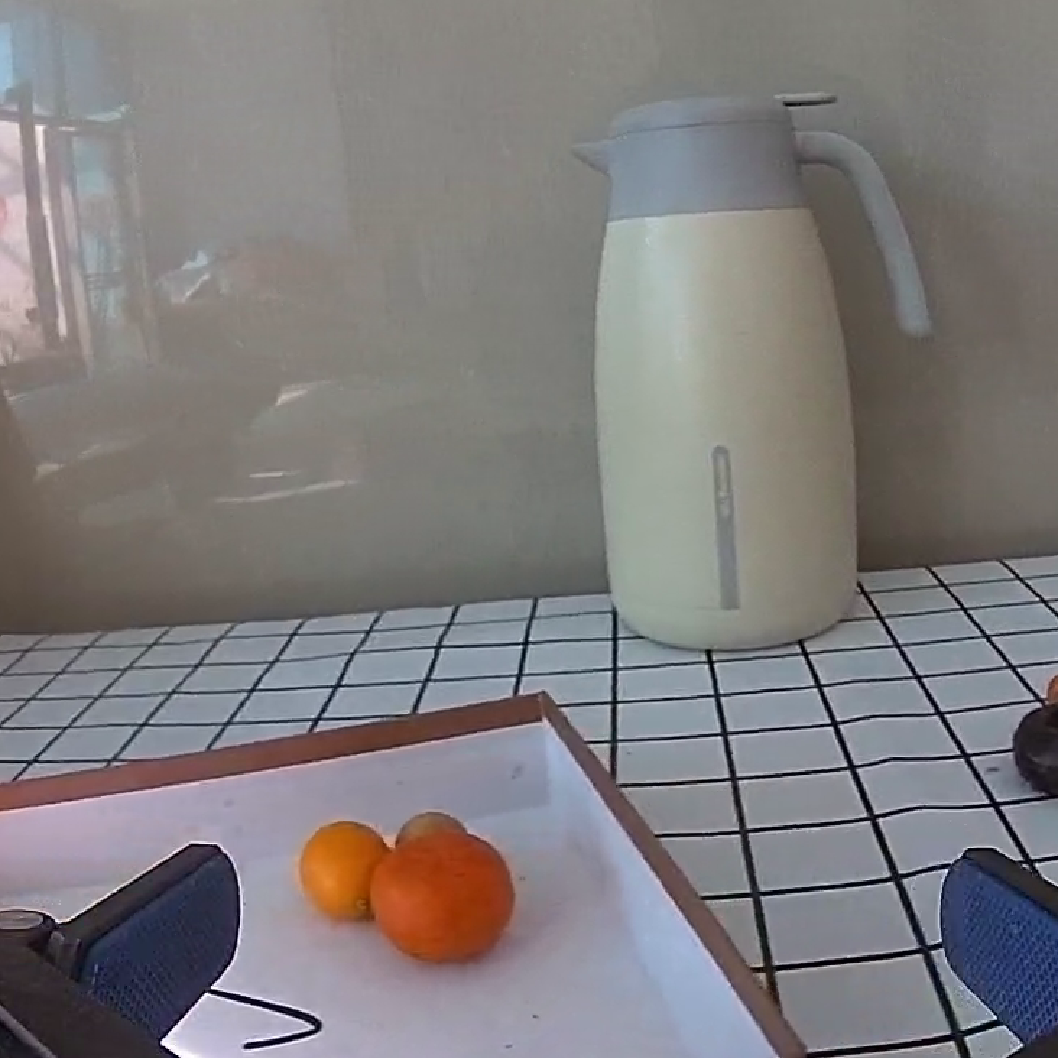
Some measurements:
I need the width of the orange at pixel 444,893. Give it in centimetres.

4.2 cm.

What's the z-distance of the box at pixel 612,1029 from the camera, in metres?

0.282 m.

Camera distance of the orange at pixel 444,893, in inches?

12.0 in.

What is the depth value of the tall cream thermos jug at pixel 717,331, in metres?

0.496 m.

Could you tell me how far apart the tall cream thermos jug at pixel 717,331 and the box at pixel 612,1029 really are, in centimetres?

32.9 cm.

